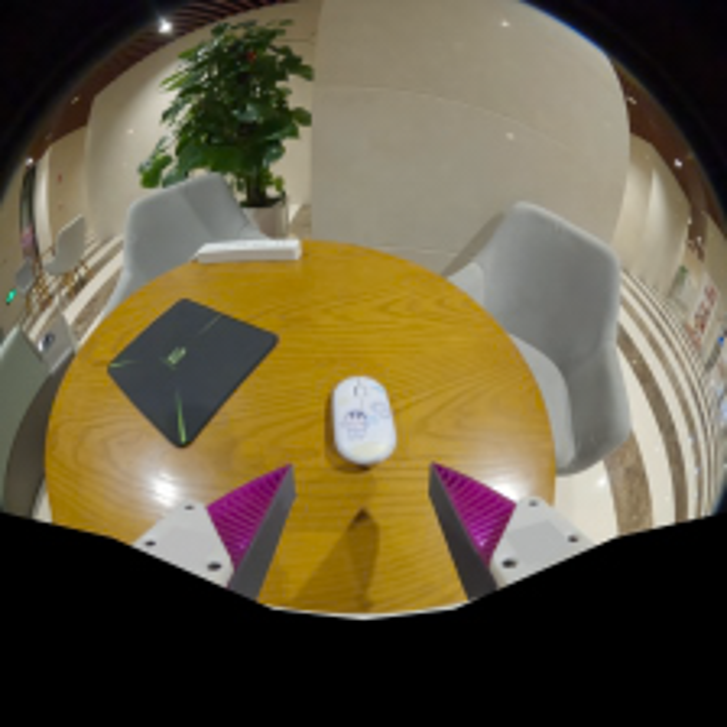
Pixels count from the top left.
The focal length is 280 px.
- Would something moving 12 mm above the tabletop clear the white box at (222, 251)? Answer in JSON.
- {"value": false}
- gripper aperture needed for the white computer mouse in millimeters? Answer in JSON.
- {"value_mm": 57}
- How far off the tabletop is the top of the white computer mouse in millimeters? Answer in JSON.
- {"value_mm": 26}
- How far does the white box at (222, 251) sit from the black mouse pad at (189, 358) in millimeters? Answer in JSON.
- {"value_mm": 296}
